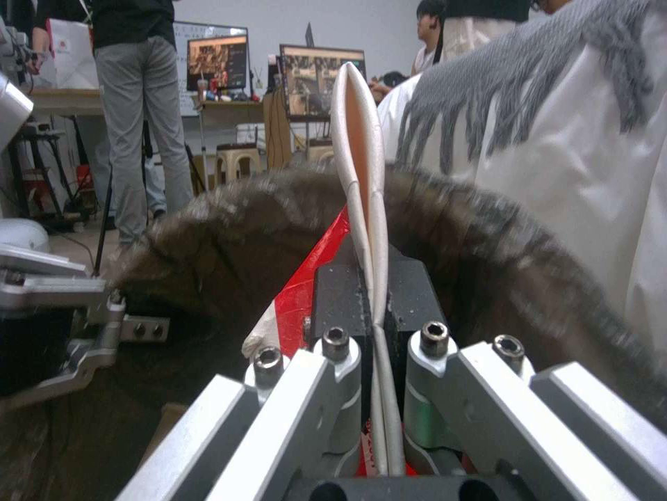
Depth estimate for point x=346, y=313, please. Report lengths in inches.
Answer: 4.1in
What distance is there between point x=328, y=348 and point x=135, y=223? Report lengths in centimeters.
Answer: 183.6cm
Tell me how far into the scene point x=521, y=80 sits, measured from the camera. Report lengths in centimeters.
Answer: 38.4cm
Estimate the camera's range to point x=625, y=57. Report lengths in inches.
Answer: 11.7in
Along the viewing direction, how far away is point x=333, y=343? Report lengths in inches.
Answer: 3.5in
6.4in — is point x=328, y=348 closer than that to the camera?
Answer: yes
